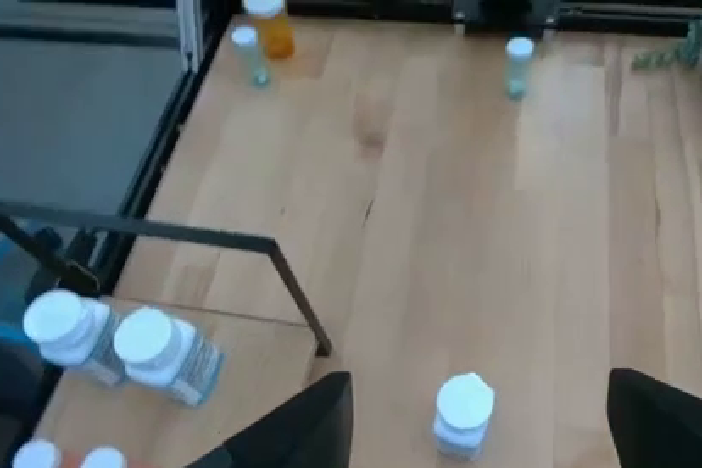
**To fix the centring error on the white-capped bottle at [70, 323], should the camera be rotated left or right?**
left

**If a perception system reported the white-capped bottle at [70, 323]'s side relative to the gripper in the camera view with left and right swapped by a bug, which side would it report, left or right?**
right

